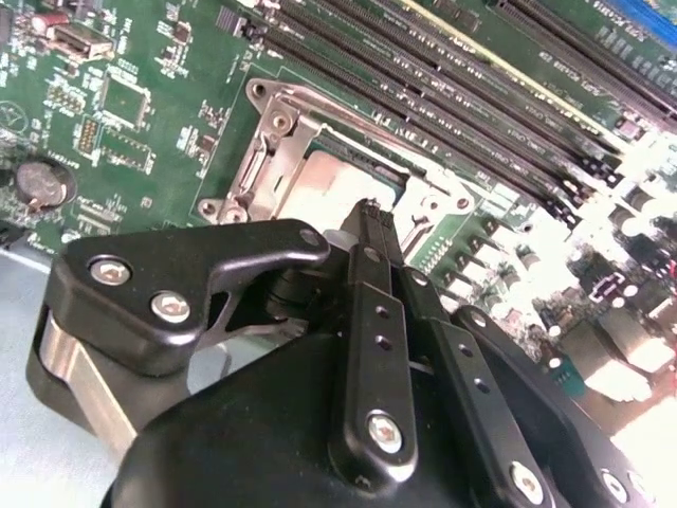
How far is the spot at (500, 298) from where the picture was taken? Report lengths in centimetres.

The camera is 19.8 cm from the spot at (500, 298).

How far is the spot at (390, 440) from where the picture was taken? Report lengths in centimetres.

The camera is 6.4 cm from the spot at (390, 440).

How far is the spot at (129, 388) from where the picture was taken? Report lengths in centimetres.

The camera is 6.8 cm from the spot at (129, 388).

